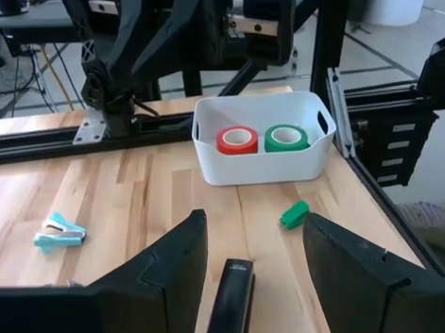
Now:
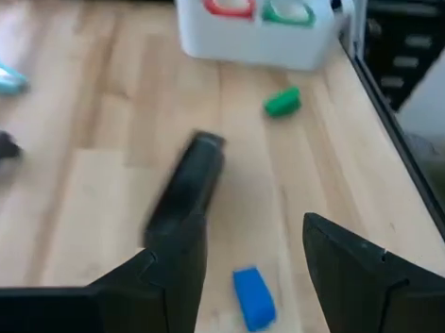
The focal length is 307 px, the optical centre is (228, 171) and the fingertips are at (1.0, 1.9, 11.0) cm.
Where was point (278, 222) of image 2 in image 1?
[309, 325]
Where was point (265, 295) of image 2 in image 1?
out of view
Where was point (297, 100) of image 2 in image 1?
[306, 211]
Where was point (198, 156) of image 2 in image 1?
[234, 284]
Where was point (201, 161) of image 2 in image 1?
[237, 286]
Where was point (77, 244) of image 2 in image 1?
out of view
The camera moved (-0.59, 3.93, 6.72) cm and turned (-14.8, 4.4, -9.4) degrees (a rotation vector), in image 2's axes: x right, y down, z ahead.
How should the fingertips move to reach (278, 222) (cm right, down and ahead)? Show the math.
Same point in image 1: (309, 325)
Lens distortion: small, but the shift is too small to rely on once the turn is undone
Depth ≈ 25.5 cm
Right of the camera = (x - centre x) × depth / focal length = (278 - 228) × 25.5 / 307 = 4.2 cm
Down from the camera = (y - centre y) × depth / focal length = (222 - 171) × 25.5 / 307 = 4.2 cm
Offset = (right, down, depth) - fingertips = (4.2, 4.2, 25.5) - (1.0, 1.9, 11.0) = (3.2, 2.3, 14.5) cm
Would the fingertips close on that exact spot? no
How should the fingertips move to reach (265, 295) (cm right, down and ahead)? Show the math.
Same point in image 1: out of view, so can't triangulate
Depth ≈ 19.6 cm
Right of the camera = (x - centre x) × depth / focal length = (265 - 228) × 19.6 / 307 = 2.4 cm
Down from the camera = (y - centre y) × depth / focal length = (295 - 171) × 19.6 / 307 = 7.9 cm
Offset = (right, down, depth) - fingertips = (2.4, 7.9, 19.6) - (1.0, 1.9, 11.0) = (1.4, 6.0, 8.6) cm
Would the fingertips close on that exact spot? no
